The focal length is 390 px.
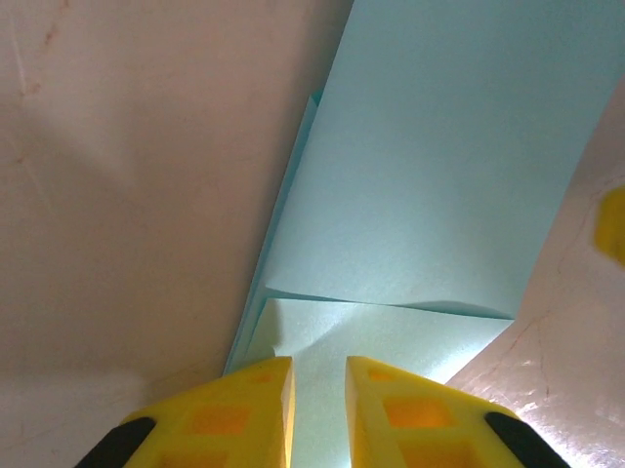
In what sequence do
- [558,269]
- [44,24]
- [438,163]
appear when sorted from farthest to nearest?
[558,269] → [438,163] → [44,24]

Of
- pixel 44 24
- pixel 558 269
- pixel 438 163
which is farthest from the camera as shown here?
pixel 558 269

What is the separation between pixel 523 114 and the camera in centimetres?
11.6

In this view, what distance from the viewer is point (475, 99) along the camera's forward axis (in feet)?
0.350

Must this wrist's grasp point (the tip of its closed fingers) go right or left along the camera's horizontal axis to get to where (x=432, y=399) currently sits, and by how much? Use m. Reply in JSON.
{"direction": "right", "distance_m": 0.020}

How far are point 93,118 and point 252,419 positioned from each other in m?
0.061

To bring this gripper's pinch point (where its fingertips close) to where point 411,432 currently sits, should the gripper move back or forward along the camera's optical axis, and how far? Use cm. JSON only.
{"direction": "back", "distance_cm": 3.5}

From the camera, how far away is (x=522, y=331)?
13.6 cm

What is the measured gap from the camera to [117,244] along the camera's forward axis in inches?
2.99

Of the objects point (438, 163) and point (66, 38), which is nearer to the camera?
point (66, 38)

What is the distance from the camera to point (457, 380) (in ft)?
0.413

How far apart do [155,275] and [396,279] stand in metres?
0.063

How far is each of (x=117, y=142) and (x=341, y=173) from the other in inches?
1.93

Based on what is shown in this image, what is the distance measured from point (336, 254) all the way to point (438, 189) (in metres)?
0.036

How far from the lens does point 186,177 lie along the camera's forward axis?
0.079m

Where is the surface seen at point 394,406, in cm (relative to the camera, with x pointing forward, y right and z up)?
(7.0, 1.5, -3.2)

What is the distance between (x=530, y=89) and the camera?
0.115 metres

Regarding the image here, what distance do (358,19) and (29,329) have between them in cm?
9.5

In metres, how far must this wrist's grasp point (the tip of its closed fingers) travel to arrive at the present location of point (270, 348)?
0.014

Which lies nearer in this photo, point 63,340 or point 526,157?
point 63,340

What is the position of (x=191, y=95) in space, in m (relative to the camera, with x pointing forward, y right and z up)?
(0.076, -0.024, 0.028)

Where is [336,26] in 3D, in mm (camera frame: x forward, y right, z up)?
(86, 5, 47)

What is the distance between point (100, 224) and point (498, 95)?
10.9 cm

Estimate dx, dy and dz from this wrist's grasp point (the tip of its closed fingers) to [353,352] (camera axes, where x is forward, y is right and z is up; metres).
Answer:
(0.012, 0.009, 0.002)

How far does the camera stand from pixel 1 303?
0.070m

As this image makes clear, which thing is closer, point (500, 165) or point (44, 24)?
point (44, 24)

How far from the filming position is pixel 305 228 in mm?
92
